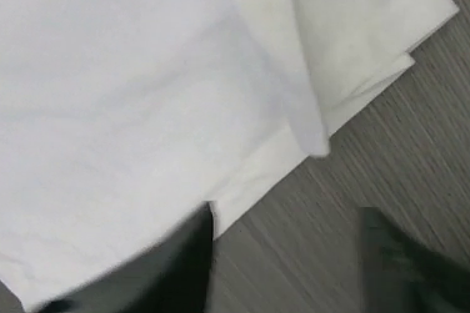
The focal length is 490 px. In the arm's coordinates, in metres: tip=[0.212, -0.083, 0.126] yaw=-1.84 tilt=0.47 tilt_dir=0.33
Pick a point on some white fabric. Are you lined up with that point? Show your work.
White fabric: pixel (191, 14)
Spot straight below the gripper: (355, 87)
Offset right in the image ≈ -0.085 m
Offset up in the image ≈ 0.031 m
Image right, in the arm's axes = (cos(yaw), sin(yaw)) = (cos(-1.84), sin(-1.84)) = (-0.266, -0.964)
Image up, in the arm's axes = (-sin(yaw), cos(yaw)) = (0.964, -0.266)
Move = offset right · image right + offset up · image up = -0.085 · (-0.266, -0.964) + 0.031 · (0.964, -0.266) = (0.052, 0.074) m
Goal = tip + move = (0.212, -0.083) + (0.052, 0.074) = (0.264, -0.009) m
Length of the move = √(0.052² + 0.074²) = 0.090 m
Lined up (within 0.02 m)? 0.090 ≥ 0.02, so no
